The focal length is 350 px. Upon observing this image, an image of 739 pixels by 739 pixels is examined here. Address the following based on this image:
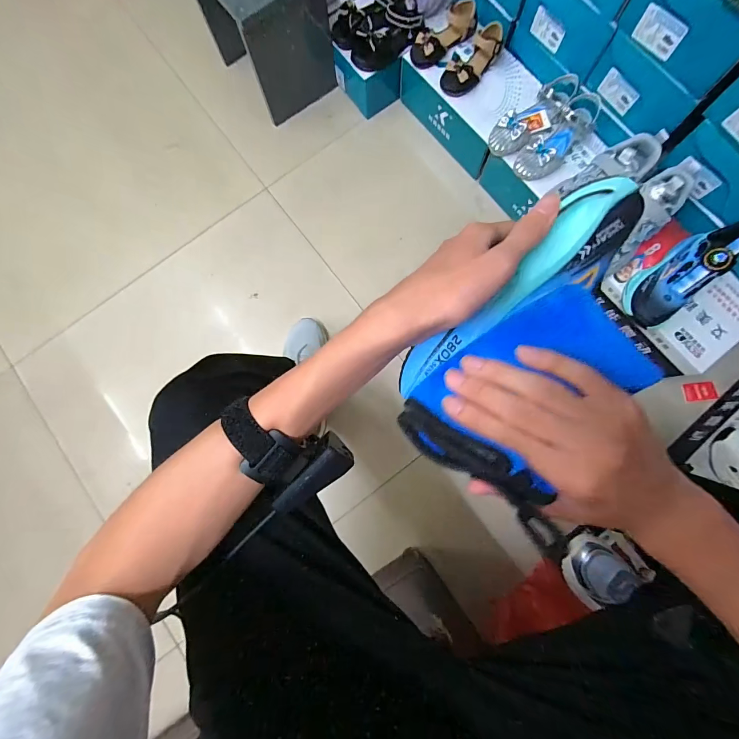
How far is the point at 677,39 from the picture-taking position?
60.1cm

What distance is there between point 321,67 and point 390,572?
122.1 cm

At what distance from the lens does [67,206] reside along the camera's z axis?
3.417 ft

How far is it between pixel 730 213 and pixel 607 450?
81.4 cm

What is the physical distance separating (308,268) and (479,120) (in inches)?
21.19

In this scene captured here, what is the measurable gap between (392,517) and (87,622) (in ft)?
2.282

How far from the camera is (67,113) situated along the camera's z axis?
106.7cm

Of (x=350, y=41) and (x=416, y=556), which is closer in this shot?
(x=416, y=556)

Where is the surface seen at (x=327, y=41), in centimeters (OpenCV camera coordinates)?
(-10.3, -80.8, 86.0)

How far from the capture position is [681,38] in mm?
596

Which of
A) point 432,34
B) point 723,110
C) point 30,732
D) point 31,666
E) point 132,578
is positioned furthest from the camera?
point 432,34

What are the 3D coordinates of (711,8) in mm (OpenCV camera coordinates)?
(536, -566, 548)

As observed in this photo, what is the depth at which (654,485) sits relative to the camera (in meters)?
0.224

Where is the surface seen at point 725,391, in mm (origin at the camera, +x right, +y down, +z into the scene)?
(890, 55, 874)

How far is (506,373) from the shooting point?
230 millimetres

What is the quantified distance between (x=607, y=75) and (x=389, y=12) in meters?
0.510

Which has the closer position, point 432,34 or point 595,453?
point 595,453

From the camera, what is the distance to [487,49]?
0.811 meters

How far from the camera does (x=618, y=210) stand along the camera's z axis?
263mm

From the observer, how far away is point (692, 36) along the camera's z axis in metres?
0.585

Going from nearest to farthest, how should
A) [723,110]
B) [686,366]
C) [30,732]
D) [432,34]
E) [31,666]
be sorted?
1. [30,732]
2. [31,666]
3. [723,110]
4. [686,366]
5. [432,34]

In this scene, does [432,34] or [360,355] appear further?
[432,34]

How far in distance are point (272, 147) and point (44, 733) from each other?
1.142 m
